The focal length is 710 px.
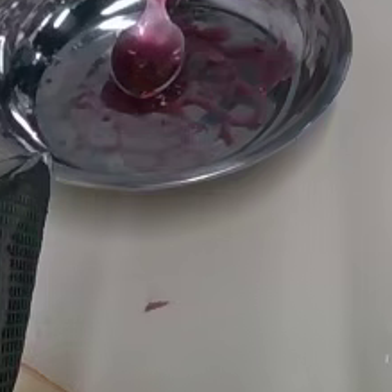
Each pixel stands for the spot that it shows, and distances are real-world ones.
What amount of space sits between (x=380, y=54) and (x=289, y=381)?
5.34 inches

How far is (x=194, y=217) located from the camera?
0.744 feet

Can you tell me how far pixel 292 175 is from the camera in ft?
0.77

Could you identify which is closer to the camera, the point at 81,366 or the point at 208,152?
the point at 81,366

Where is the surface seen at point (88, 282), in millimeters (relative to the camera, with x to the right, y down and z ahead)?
(-31, 25, 216)

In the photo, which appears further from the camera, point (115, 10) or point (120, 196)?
point (115, 10)

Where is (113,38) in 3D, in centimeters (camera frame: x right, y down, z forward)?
(-3.3, -6.2, 27.9)

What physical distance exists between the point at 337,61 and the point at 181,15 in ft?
0.26

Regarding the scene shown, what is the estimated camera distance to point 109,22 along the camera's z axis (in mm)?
282

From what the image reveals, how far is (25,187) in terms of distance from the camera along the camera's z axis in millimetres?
94

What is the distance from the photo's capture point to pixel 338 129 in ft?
0.80

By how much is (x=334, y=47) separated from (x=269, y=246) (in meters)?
0.07

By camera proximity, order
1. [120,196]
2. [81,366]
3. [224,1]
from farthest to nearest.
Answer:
[224,1], [120,196], [81,366]

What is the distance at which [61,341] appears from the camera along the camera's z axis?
20.5cm

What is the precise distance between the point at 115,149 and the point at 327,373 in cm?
10.4

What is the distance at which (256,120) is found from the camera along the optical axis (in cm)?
24.6

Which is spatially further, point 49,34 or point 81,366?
point 49,34

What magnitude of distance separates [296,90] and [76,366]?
4.55 inches

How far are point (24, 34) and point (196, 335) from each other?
135 mm

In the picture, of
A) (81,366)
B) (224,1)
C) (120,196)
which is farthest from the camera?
(224,1)

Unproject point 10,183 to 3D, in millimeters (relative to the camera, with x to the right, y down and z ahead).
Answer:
(-22, -2, 88)

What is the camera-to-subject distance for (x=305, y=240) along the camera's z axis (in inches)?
8.58

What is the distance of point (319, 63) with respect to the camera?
0.24 meters
